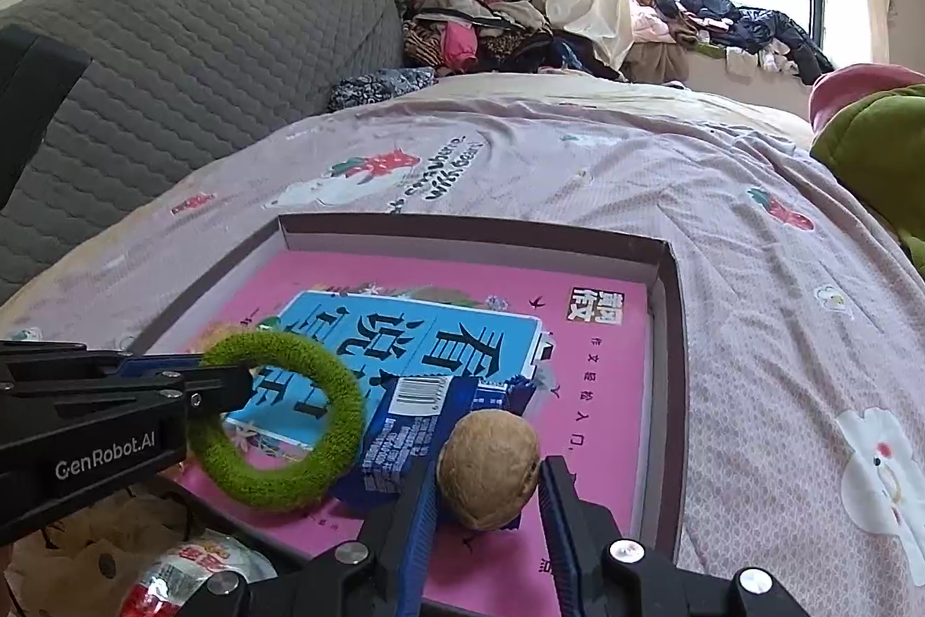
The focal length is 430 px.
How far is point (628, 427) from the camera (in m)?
0.18
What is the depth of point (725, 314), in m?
0.23
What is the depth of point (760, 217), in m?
0.32
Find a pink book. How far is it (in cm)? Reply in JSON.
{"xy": [606, 359], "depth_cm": 20.9}
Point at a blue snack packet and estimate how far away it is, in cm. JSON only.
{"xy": [410, 429], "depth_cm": 15.4}
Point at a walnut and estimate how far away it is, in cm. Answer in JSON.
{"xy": [490, 467], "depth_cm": 10.6}
